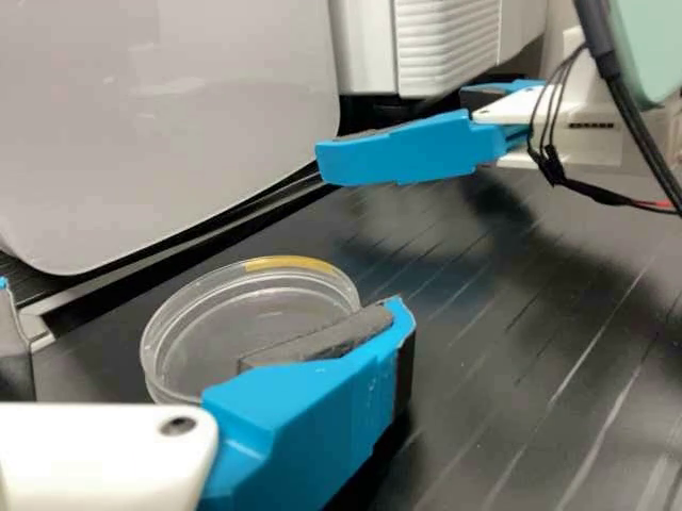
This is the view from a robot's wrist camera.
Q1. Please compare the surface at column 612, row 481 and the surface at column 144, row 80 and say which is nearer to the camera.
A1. the surface at column 612, row 481

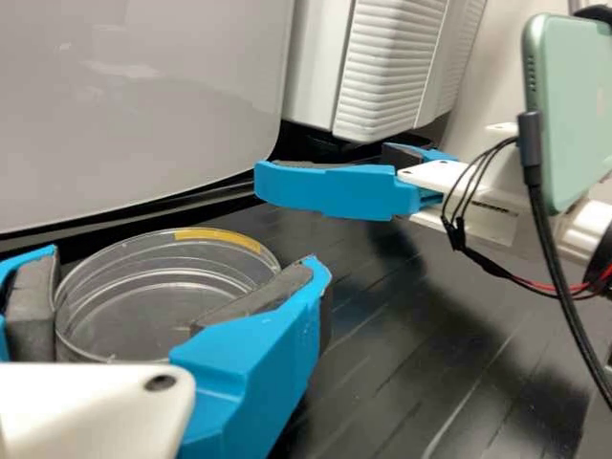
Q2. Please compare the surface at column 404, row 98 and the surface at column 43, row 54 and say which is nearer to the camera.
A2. the surface at column 43, row 54

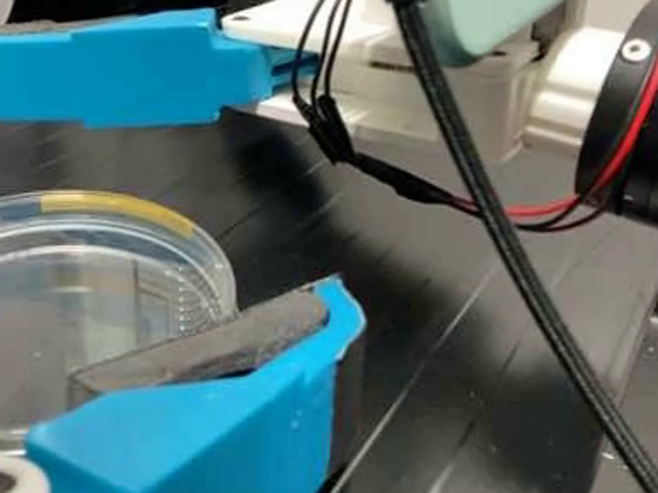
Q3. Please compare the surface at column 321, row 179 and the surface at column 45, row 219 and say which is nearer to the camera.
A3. the surface at column 45, row 219

